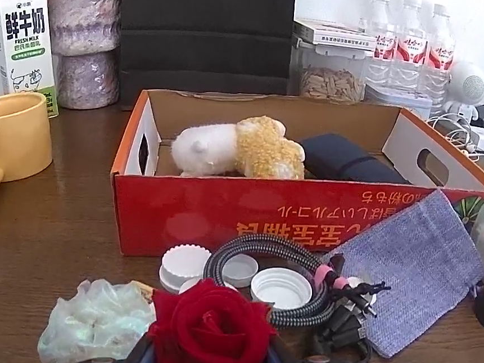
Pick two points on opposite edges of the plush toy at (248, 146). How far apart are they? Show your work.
Physical span ≈ 12.9 cm
Endpoints: (172, 144), (302, 148)
Span in pixels = √((302 - 172)² + (148 - 144)²) = 130 px
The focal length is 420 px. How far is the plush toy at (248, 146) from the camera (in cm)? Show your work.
Distance = focal length · physical span / span in pixels = 420 · 12.9 / 130 = 41.7 cm
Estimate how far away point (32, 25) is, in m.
0.51
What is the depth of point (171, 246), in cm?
31.8
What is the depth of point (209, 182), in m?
0.28
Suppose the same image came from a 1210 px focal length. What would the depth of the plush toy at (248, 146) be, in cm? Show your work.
Distance = focal length · physical span / span in pixels = 1210 · 12.9 / 130 = 120.1 cm
